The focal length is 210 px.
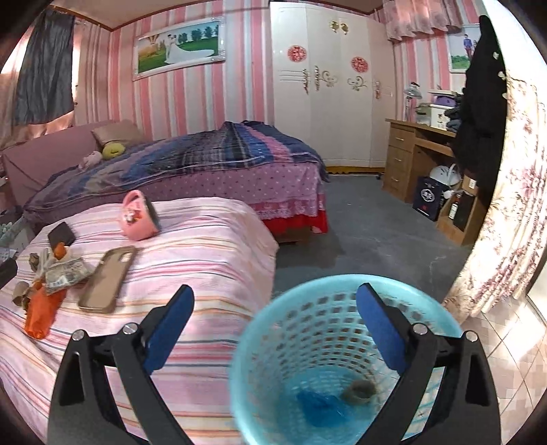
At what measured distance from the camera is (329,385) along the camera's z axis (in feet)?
0.938

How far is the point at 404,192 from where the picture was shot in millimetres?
1638

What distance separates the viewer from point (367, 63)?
1.765 m

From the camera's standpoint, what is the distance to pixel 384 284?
9.25 inches

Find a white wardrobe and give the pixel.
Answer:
(325,86)

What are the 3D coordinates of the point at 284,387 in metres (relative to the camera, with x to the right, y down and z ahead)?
(0.018, 0.274, 0.278)

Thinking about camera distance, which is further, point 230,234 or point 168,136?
point 168,136

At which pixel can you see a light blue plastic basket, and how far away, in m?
(280,329), 0.223 m

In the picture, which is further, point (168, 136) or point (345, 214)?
point (168, 136)

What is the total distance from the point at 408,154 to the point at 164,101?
2.922 meters

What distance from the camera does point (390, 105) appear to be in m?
2.035

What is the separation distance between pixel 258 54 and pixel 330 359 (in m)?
3.058

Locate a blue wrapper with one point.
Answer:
[321,406]

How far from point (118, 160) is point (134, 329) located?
171.8cm

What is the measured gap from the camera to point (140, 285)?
0.799 ft

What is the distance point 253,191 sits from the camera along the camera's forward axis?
0.916 m

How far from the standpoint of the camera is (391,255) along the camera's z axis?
1.043 m

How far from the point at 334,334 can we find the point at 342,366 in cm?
10.4

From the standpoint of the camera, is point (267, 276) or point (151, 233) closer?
point (151, 233)

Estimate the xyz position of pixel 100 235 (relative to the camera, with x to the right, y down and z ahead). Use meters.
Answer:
(-0.388, 0.024, 0.353)
